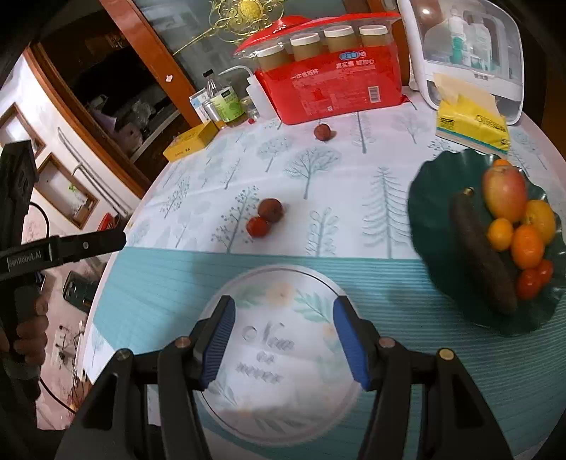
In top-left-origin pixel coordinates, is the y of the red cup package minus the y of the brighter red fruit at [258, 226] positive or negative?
negative

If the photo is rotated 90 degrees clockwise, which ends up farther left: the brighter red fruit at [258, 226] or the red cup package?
the brighter red fruit

